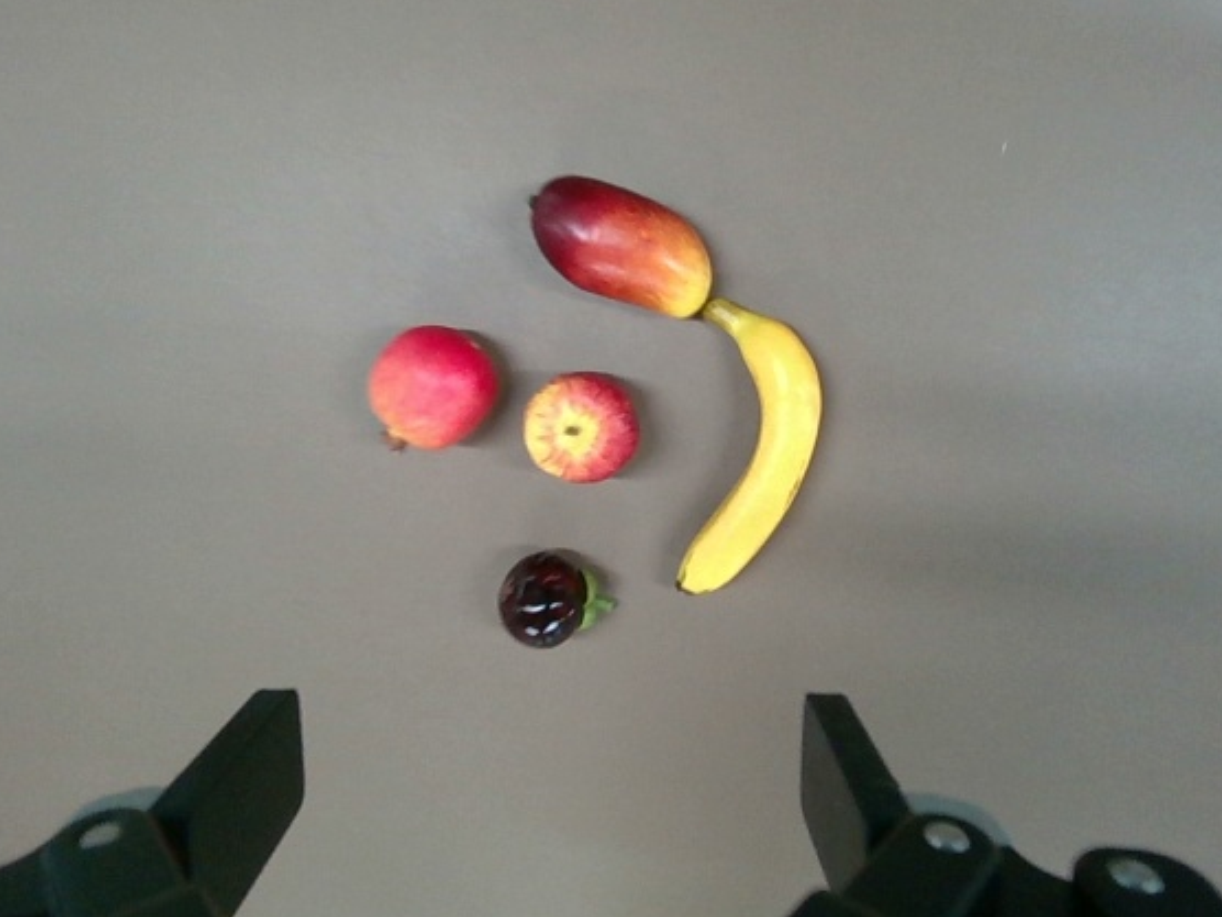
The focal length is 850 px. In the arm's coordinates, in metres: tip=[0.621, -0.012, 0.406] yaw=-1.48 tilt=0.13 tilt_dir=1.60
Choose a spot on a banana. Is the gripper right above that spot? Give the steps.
Banana: at (772, 440)
Going straight down, the gripper lands at: (671, 458)
Error right in the image ≈ 0.065 m
Error up in the image ≈ 0.016 m
Image right, in the arm's axes = (cos(yaw), sin(yaw)) = (cos(-1.48), sin(-1.48)) = (0.091, -0.996)
Image up, in the arm's axes = (-sin(yaw), cos(yaw)) = (0.996, 0.091)
Move = error right · image right + error up · image up = 0.065 · (0.091, -0.996) + 0.016 · (0.996, 0.091) = (0.022, -0.063) m
Goal = tip + move = (0.621, -0.012) + (0.022, -0.063) = (0.643, -0.075) m
Distance to move = √(0.022² + (-0.063)²) = 0.067 m
Lined up (within 0.02 m)? 0.067 ≥ 0.02, so no
